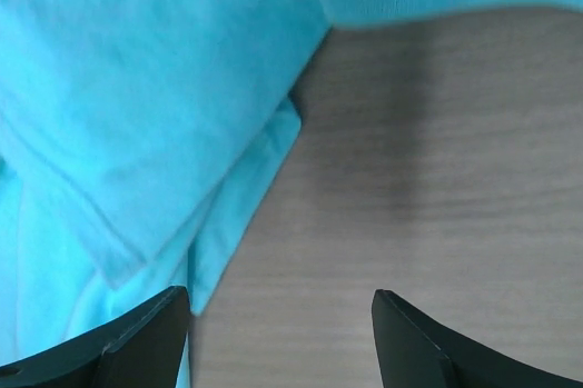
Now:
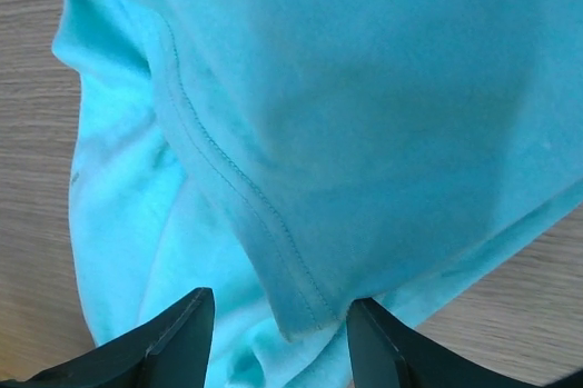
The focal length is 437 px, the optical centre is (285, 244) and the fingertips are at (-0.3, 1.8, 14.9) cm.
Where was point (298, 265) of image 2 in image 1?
[111, 233]
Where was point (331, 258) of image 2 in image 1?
[135, 222]
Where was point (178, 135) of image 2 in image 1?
[9, 148]
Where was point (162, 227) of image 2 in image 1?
[17, 228]
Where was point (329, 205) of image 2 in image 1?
[122, 180]
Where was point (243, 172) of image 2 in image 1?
[56, 167]
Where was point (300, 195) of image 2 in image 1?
[99, 176]
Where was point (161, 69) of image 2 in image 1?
out of view
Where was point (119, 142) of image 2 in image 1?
out of view
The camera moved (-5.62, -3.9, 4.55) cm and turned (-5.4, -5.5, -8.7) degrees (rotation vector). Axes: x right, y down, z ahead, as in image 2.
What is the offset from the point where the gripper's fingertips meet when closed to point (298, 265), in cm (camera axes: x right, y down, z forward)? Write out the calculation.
Match in image 1: (111, 233)
Lens distortion: small
With the camera's turn undone = (111, 233) rotated by (5.4, 5.5, 8.7) degrees = (163, 170)
Disparity in x = 163 − 298 = -135 px
Pixels from centre = 163 − 285 = -122 px
Depth = (focal length × move right − pixels from centre × move ahead) ÷ disparity = (437 × (-5.62) − (-122) × 4.55) ÷ (-135) = (-2455.94 − (-555.1)) ÷ (-135) = -1900.84 ÷ (-135) = 14.1 cm
Right of the camera = (x − centre x) × depth ÷ focal length = (298 − 285) × 14.1 ÷ 437 = 0.4 cm
Down from the camera = (y − centre y) × depth ÷ focal length = (265 − 244) × 14.1 ÷ 437 = 0.7 cm
From the fingertips = (right, down, depth) − fingertips = (0.4, 0.7, 14.1) − (-0.3, 1.8, 14.9) = (0.7, -1.1, -0.8) cm
Between the fingers? maybe
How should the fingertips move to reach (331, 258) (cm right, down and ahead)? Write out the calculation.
Match in image 1: (135, 222)
Lens distortion: small
With the camera's turn undone = (135, 222) rotated by (5.4, 5.5, 8.7) degrees = (187, 163)
Disparity in x = 187 − 331 = -144 px
Pixels from centre = 187 − 285 = -98 px
Depth = (focal length × move right − pixels from centre × move ahead) ÷ disparity = (437 × (-5.62) − (-98) × 4.55) ÷ (-144) = (-2455.94 − (-445.9)) ÷ (-144) = -2010.04 ÷ (-144) = 14.0 cm
Right of the camera = (x − centre x) × depth ÷ focal length = (331 − 285) × 14.0 ÷ 437 = 1.5 cm
Down from the camera = (y − centre y) × depth ÷ focal length = (258 − 244) × 14.0 ÷ 437 = 0.4 cm
From the fingertips = (right, down, depth) − fingertips = (1.5, 0.4, 14.0) − (-0.3, 1.8, 14.9) = (1.8, -1.4, -0.9) cm
Between the fingers? maybe
